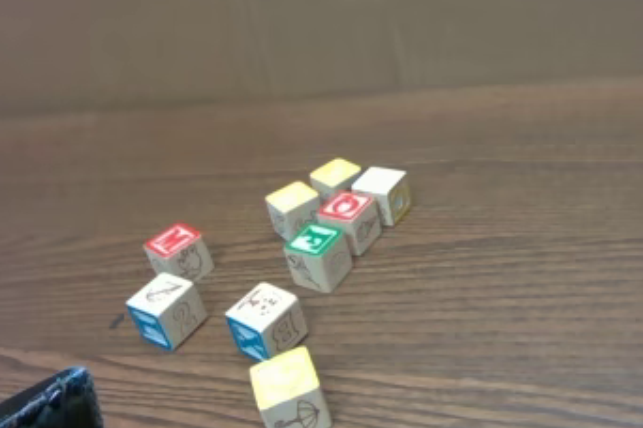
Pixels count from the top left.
### how much to nudge the hand left or right for the white block seen at (380, 183)
[inches]
Left 0.3 inches.

### For alignment with the cube seen at (267, 323), would you move the gripper left or right?
Left.

### How far ahead of the fingertips, along the approach axis, is the white block seen at (380, 183)? [inches]
12.6 inches.

### After going 3.7 inches forward, am I still short of the cube seen at (267, 323)?
Yes.

